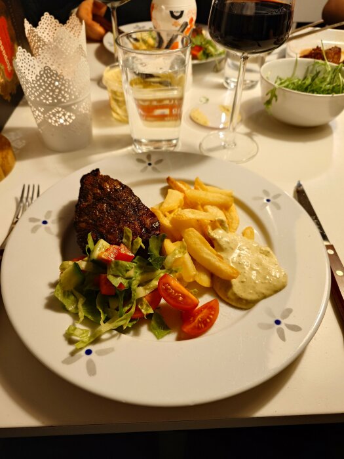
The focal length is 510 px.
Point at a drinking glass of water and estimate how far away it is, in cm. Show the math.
Position in the image: (154, 86)
Edge pixels: (154, 29), (155, 149)
Apparent span = sqrt((155 - 154)**2 + (149 - 29)**2) = 120 px
Real span ~ 13.2 cm
Depth = focal length * real span / apparent span = 510 * 13.2 / 120 = 56.1 cm
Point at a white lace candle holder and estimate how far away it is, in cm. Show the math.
Position in the image: (57, 82)
Edge pixels: (48, 15), (67, 150)
Apparent span = sqrt((67 - 48)**2 + (150 - 15)**2) = 136 px
Real span ~ 14.5 cm
Depth = focal length * real span / apparent span = 510 * 14.5 / 136 = 54.4 cm
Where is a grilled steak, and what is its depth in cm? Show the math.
Position in the image: (111, 211)
Edge pixels: (78, 197), (159, 232)
Apparent span = sqrt((159 - 78)**2 + (232 - 197)**2) = 88 px
Real span ~ 7.9 cm
Depth = focal length * real span / apparent span = 510 * 7.9 / 88 = 45.8 cm
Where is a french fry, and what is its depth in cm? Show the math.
Position in the image: (208, 255)
Edge pixels: (183, 231), (232, 279)
Apparent span = sqrt((232 - 183)**2 + (279 - 231)**2) = 69 px
Real span ~ 5.8 cm
Depth = focal length * real span / apparent span = 510 * 5.8 / 69 = 42.9 cm
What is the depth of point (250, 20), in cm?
48.5
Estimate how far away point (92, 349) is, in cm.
38.7
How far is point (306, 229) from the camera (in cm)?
46.2
